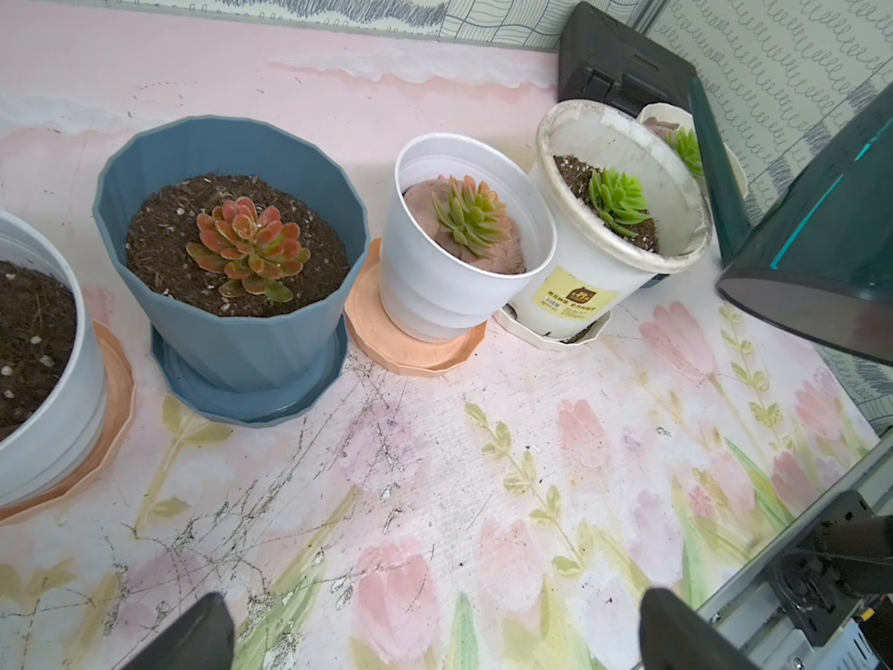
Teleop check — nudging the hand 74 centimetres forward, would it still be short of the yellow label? No.
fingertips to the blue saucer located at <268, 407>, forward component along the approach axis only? 20.6 centimetres.
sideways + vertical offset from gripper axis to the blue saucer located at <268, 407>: Left by 12.2 centimetres, down by 7.5 centimetres.
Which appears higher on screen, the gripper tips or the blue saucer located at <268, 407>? The blue saucer located at <268, 407>.
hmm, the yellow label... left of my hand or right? Right.
